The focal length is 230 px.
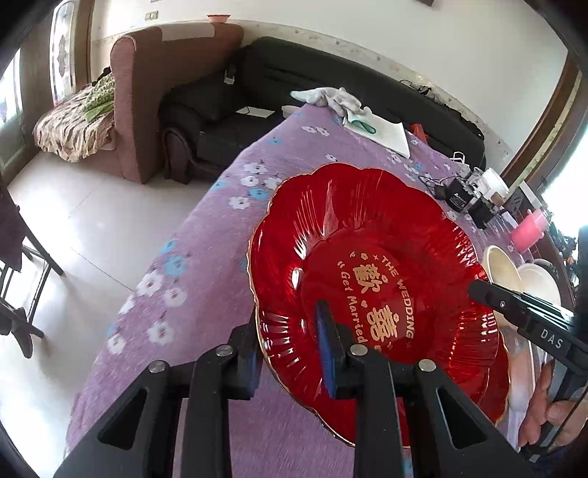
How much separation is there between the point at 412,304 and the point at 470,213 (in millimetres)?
393

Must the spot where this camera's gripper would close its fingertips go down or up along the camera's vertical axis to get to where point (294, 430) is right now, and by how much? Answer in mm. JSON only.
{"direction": "down", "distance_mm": 94}

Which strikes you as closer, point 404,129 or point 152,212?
point 404,129

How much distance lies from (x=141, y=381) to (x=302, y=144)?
340 mm

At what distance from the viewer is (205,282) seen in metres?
0.16

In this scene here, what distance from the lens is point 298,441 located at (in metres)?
0.12

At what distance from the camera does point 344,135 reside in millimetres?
400

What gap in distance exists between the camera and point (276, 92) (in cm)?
114.0

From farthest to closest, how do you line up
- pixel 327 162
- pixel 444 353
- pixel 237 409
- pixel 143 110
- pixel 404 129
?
pixel 143 110
pixel 404 129
pixel 327 162
pixel 444 353
pixel 237 409

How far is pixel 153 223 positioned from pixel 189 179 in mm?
360

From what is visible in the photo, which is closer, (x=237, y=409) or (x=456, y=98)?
(x=237, y=409)

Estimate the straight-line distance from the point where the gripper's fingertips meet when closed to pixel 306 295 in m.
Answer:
0.02

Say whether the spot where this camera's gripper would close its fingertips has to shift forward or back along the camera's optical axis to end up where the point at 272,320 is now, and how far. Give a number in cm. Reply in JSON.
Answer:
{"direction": "back", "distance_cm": 2.0}

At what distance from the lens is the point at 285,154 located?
0.938 ft

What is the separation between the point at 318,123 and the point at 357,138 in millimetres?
89

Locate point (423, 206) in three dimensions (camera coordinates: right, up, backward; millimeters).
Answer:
(124, 39, -187)

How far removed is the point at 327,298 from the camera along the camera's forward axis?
153 millimetres

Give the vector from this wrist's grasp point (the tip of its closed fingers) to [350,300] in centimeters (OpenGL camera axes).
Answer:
(4.2, -0.3, -2.6)

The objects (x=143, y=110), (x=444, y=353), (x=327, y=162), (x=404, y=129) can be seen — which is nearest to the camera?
(x=444, y=353)

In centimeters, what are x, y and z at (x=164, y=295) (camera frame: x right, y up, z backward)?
(-9.7, -3.6, -14.9)

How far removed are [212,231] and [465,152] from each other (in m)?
1.69

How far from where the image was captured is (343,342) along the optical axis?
87 millimetres

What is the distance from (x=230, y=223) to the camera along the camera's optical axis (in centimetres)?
20.0

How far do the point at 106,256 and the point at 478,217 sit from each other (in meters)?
1.42

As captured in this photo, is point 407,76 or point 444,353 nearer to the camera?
point 444,353

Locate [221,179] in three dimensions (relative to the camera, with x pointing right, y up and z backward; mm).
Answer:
(-81, 77, -238)

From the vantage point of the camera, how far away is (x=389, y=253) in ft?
0.62
